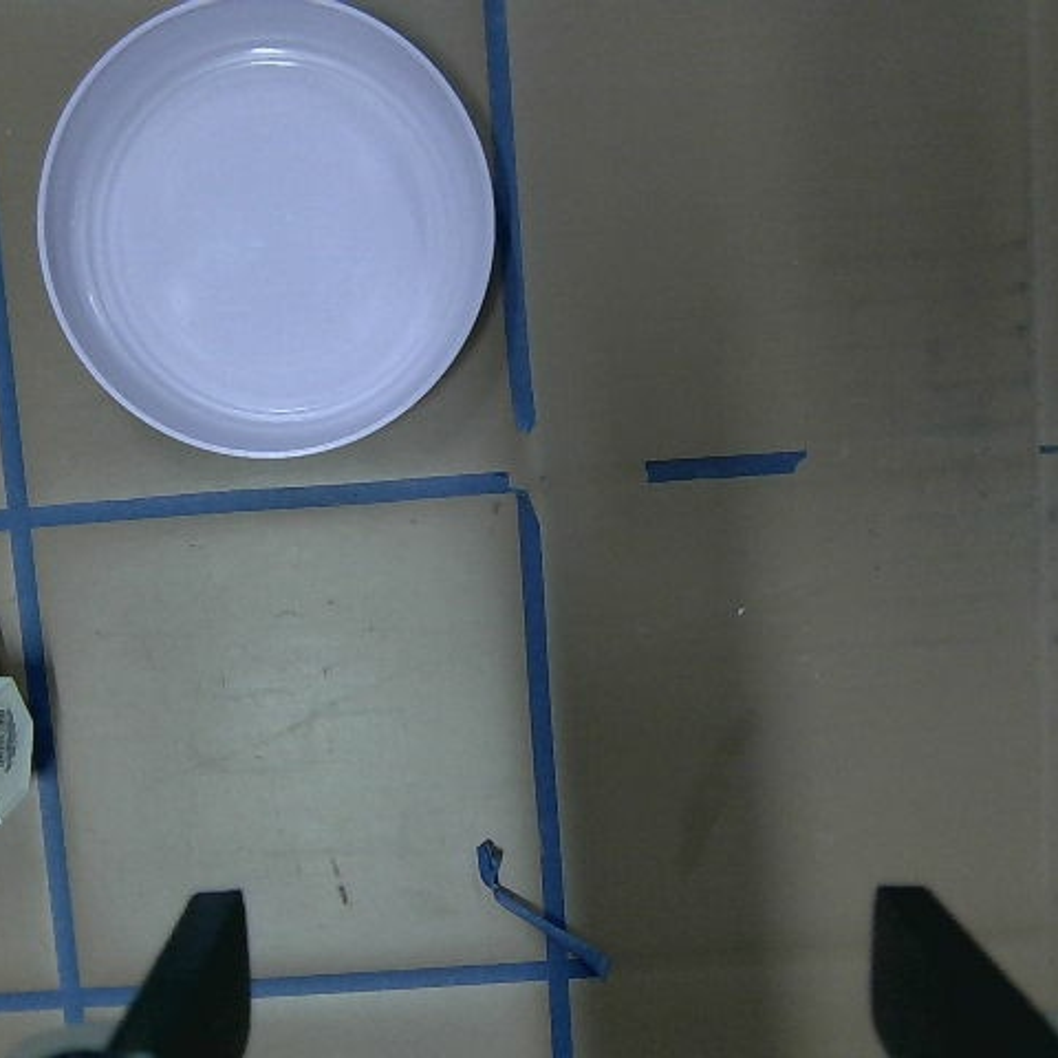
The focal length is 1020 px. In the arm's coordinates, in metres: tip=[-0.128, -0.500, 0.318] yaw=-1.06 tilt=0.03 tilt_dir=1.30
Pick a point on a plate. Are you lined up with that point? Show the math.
Plate: pixel (267, 203)
Where the gripper would land: (526, 595)
Gap right in the picture ~ -0.116 m
Gap up in the picture ~ 0.181 m
Picture right, in the arm's axes = (cos(yaw), sin(yaw)) = (cos(-1.06), sin(-1.06)) = (0.489, -0.872)
Picture up, in the arm's axes = (-sin(yaw), cos(yaw)) = (0.872, 0.489)
Move = gap right * picture right + gap up * picture up = -0.116 * (0.489, -0.872) + 0.181 * (0.872, 0.489) = (0.101, 0.190) m
New position = tip + move = (-0.128, -0.500) + (0.101, 0.190) = (-0.027, -0.310) m
Distance to move = sqrt(0.101**2 + 0.190**2) = 0.215 m
Lined up (within 0.02 m)? 0.215 >= 0.02, so no
